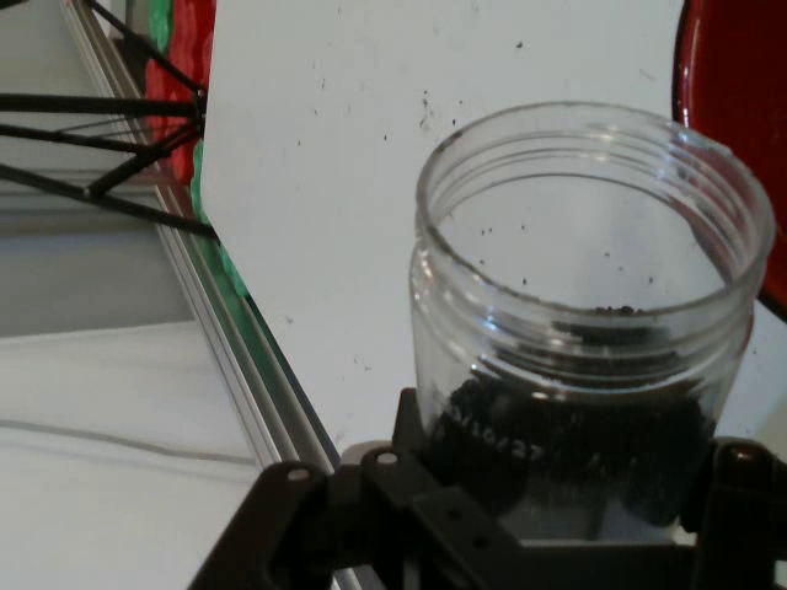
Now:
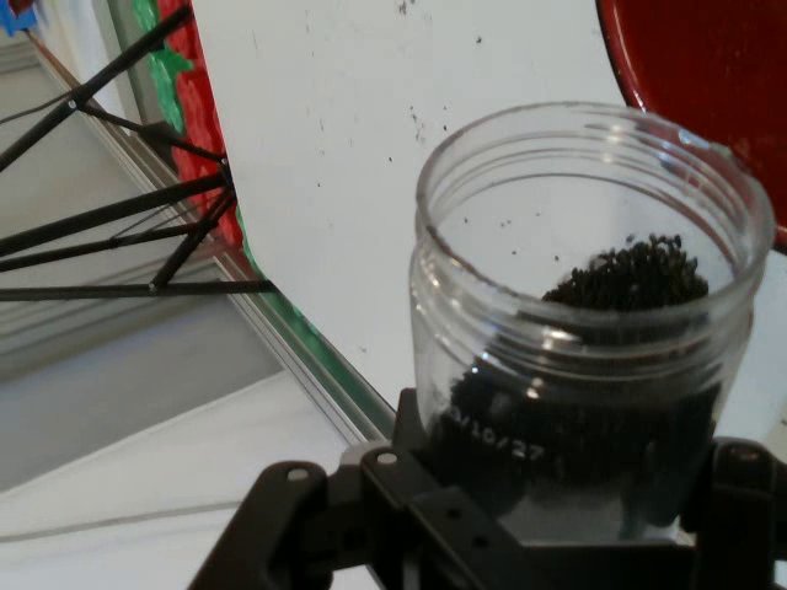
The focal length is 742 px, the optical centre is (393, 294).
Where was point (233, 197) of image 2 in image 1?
[197, 131]
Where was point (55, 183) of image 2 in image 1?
[11, 60]
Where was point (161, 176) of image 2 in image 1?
[125, 88]
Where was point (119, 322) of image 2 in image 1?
[36, 220]
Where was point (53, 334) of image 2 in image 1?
out of view
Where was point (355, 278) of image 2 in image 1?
[306, 247]
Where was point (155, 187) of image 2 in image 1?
[114, 95]
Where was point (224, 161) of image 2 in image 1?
[200, 93]
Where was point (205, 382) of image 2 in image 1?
[108, 308]
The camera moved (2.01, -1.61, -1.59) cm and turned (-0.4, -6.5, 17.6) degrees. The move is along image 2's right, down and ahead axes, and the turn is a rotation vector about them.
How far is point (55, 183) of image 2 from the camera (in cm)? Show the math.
Match in image 1: (11, 60)
Lens distortion: small
Corrected for the turn = (11, 60) rotated by (0.4, 6.5, -17.6) degrees = (61, 175)
Disparity in y = 175 - 183 = -8 px, too small to triangulate
Depth ≈ 172.7 cm
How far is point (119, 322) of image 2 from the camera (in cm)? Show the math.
Match in image 1: (36, 220)
Lens distortion: small
Corrected for the turn = (36, 220) rotated by (0.4, 6.5, -17.6) degrees = (127, 312)
Disparity in y = 312 - 322 = -10 px
Pixels from centre = 312 - 294 = 18 px
Depth = (focal length * move down - pixels from centre * move ahead) / disparity = (742 * (-1.61) - 18 * (-1.59)) / (-10) = (-1194.62 - (-28.62)) / (-10) = -1166 / (-10) = 116.6 cm
